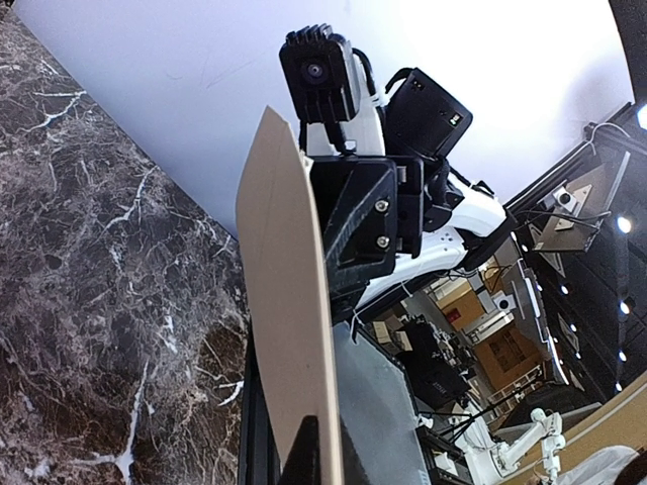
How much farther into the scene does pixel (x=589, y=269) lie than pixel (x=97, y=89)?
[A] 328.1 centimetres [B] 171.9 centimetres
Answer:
A
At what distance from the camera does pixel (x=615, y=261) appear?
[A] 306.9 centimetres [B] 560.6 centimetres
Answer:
A
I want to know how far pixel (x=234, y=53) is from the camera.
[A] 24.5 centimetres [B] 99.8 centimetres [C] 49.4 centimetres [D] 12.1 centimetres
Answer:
C
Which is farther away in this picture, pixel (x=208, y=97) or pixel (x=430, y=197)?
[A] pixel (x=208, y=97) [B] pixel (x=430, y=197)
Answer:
A
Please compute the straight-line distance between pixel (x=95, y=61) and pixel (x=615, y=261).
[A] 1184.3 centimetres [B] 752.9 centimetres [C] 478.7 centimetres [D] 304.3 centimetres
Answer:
C
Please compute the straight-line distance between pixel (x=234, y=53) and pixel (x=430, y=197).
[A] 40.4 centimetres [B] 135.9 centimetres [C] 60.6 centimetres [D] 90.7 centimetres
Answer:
A
